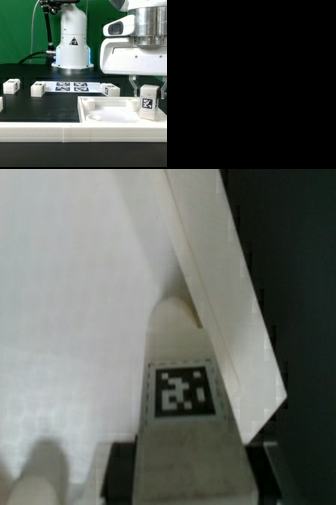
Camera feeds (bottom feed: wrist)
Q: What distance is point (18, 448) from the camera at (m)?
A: about 0.153 m
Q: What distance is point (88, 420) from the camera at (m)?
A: about 0.154 m
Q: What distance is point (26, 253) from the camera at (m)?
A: about 0.133 m
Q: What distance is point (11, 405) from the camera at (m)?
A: about 0.148 m
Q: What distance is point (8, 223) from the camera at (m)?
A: about 0.129 m
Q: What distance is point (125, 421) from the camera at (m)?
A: about 0.157 m
